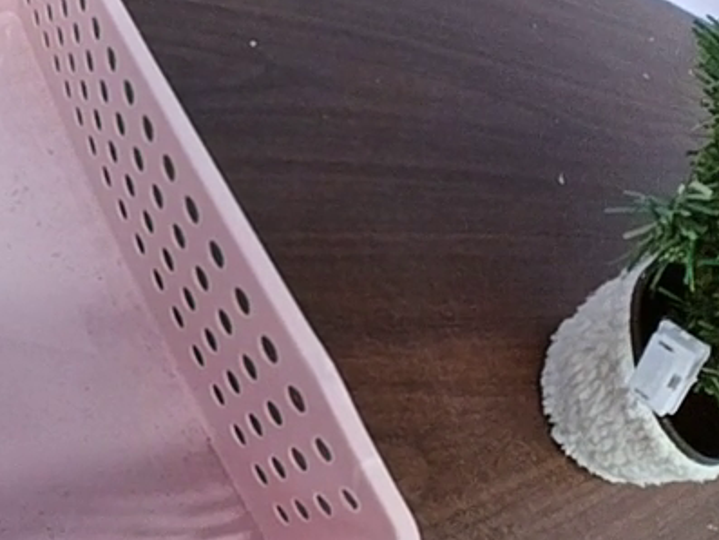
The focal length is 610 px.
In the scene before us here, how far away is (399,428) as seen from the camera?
9.59 inches

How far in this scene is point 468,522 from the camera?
238 mm

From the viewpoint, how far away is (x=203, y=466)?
7.91 inches

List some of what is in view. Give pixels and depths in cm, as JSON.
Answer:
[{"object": "pink basket", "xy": [303, 433], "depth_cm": 15.8}]

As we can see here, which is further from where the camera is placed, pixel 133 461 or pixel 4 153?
pixel 4 153

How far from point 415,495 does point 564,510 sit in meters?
0.08

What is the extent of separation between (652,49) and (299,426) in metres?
0.55

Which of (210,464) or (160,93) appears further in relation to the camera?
(210,464)

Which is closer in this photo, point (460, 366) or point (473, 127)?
point (460, 366)

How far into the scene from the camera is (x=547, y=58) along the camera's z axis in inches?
16.68

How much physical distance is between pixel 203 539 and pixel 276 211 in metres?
0.14

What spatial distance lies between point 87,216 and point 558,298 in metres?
0.24

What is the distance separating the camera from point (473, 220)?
0.31m

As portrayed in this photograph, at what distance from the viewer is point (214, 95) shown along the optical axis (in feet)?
0.90

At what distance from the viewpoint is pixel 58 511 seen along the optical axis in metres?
0.17

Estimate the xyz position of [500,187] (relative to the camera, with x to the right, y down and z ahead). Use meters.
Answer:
(0.079, -0.046, 0.333)

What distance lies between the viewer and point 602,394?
0.24m

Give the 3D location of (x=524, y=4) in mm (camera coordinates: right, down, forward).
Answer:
(136, -212, 449)
